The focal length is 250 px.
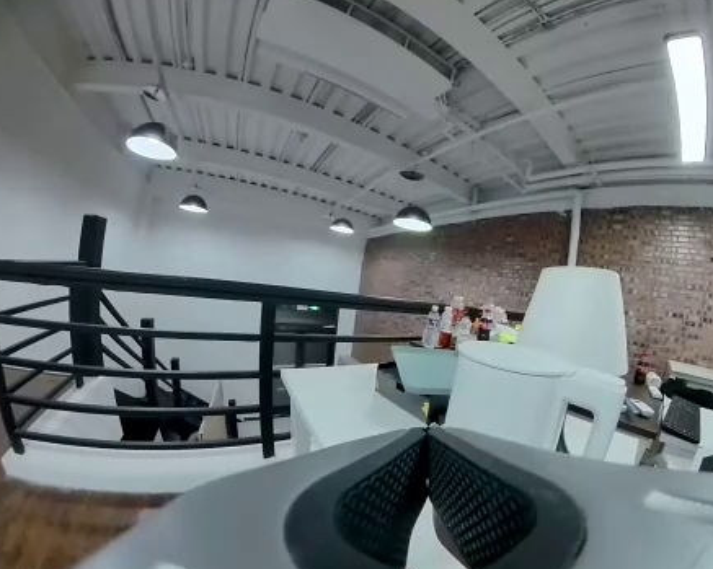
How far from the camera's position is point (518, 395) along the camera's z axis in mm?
185

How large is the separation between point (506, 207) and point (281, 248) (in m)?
4.858

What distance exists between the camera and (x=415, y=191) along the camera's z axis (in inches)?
188.66

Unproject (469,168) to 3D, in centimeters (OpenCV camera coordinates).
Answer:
(163.6, -183.9, 338.9)

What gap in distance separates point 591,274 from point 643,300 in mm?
2777

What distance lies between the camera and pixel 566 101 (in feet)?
4.149

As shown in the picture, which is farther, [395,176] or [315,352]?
[315,352]

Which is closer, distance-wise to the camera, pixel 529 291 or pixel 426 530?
pixel 426 530

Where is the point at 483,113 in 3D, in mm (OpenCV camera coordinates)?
(1219, -1866, 2131)

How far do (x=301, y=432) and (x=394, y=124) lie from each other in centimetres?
330.1

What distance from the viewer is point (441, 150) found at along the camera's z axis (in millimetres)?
2502

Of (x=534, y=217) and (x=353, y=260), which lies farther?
(x=353, y=260)

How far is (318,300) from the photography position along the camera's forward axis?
1225 mm

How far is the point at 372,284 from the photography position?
6.692 meters

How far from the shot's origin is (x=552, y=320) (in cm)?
31.1

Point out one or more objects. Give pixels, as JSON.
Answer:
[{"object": "strip light", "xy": [687, 97]}, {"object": "brick wall", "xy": [681, 268]}]

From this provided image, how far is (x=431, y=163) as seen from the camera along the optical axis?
11.372 ft

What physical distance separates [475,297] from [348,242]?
3962mm
